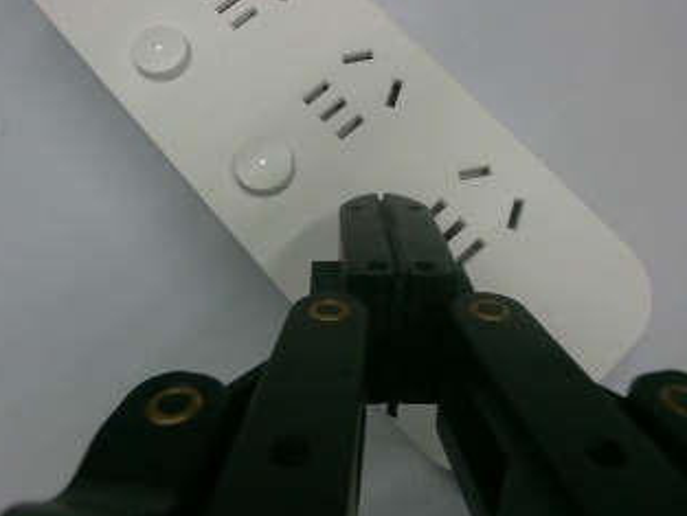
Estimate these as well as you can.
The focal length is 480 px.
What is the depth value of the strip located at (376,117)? 11.8 cm
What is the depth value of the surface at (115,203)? 14.8 cm
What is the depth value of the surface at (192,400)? 6.1 cm
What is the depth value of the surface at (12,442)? 13.4 cm
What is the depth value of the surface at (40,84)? 15.8 cm
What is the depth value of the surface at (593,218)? 11.2 cm
